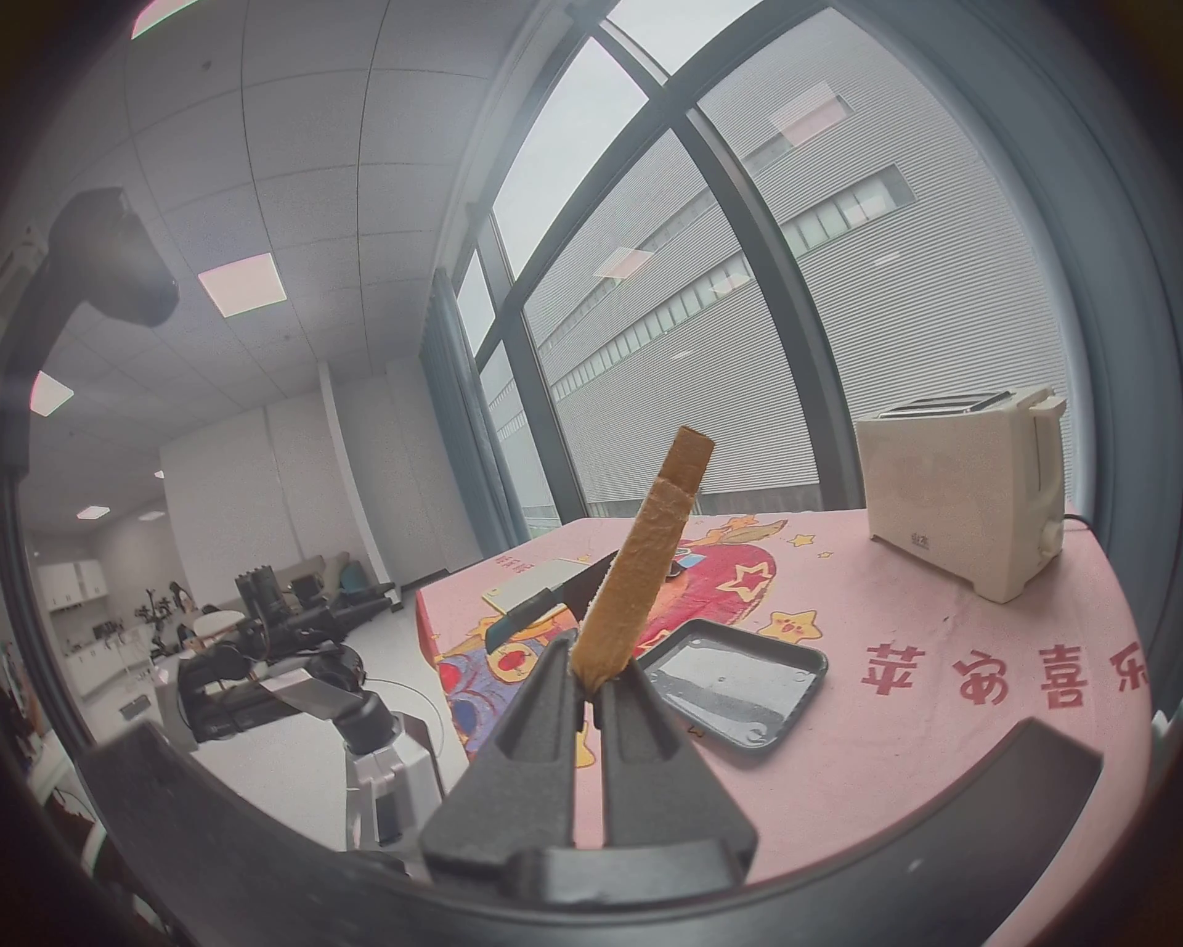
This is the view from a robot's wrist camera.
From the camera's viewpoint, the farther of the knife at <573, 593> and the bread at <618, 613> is the knife.
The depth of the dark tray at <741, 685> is 216 mm.
